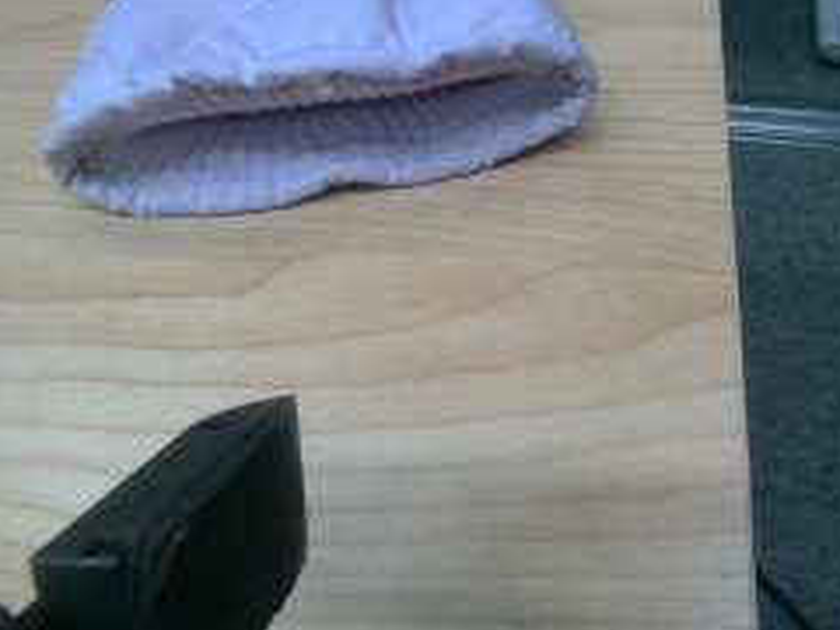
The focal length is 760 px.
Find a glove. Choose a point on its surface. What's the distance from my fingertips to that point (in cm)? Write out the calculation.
Where the fingertips would meet: pixel (598, 449), depth ≈ 11.2 cm
Glove: pixel (253, 96), depth ≈ 15.2 cm
Ahead = object depth − fingertip depth = 15.2 − 11.2 = 4.0 cm
Right of the fingertips ≈ -6.6 cm
Down from the fingertips ≈ -6.9 cm
Distance = √(ahead² + right² + down²) = √(4.0² + (-6.6)² + (-6.9)²) = 10.4 cm
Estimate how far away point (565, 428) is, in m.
0.137
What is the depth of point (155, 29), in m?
0.161
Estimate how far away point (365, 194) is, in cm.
17.5
